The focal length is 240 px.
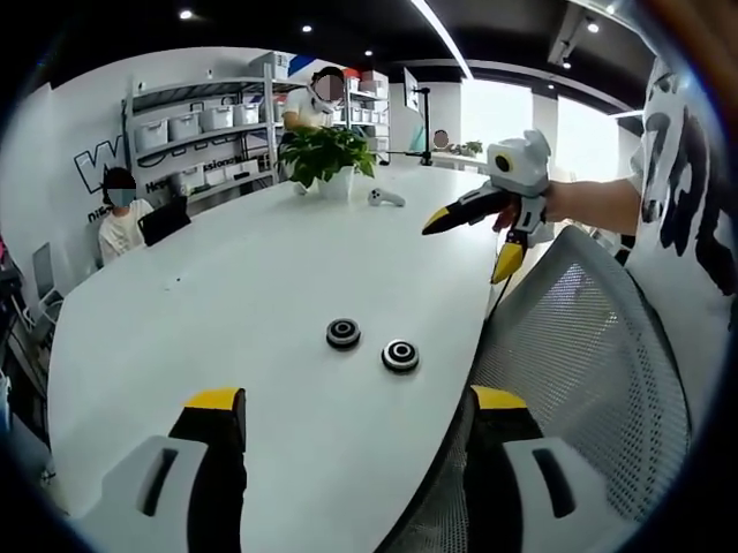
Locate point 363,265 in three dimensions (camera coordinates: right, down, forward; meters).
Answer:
(-0.004, -0.030, 0.471)

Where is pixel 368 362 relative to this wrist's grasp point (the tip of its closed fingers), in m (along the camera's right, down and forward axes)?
(0.000, 0.039, 0.167)

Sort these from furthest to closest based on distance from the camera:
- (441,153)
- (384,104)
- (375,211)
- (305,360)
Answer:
(384,104), (441,153), (375,211), (305,360)

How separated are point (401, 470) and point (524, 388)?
0.475 ft

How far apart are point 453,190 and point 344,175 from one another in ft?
1.65

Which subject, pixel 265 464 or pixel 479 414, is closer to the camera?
pixel 479 414

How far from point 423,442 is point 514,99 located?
5.74 m

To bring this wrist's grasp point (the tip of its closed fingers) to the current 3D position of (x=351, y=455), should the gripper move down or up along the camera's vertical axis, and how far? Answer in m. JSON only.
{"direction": "down", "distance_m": 0.106}

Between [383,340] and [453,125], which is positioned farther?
[453,125]

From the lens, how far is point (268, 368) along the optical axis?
0.27 m

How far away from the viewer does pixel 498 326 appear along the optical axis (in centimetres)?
31.6

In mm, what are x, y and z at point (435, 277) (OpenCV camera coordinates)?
(126, -7, 431)

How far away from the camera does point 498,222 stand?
307 millimetres

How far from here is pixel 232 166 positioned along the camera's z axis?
6.856ft

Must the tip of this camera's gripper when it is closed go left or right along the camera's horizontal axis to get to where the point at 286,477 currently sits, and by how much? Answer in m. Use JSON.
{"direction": "left", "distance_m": 0.077}

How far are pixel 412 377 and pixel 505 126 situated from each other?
544.5 cm

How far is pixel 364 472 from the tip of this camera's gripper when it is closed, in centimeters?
12.8

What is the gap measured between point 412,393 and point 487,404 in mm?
177

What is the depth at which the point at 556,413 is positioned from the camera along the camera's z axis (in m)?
0.13

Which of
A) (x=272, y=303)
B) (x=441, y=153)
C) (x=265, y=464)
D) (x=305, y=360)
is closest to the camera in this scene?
(x=265, y=464)

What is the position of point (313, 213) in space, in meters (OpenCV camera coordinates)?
(-0.171, -0.219, 0.762)

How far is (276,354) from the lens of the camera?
0.960 feet

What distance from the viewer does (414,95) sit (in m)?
1.63

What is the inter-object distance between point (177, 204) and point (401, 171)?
129.3 centimetres

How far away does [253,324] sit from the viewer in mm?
339

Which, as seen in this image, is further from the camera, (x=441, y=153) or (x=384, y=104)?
(x=384, y=104)

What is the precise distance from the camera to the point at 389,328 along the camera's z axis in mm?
329
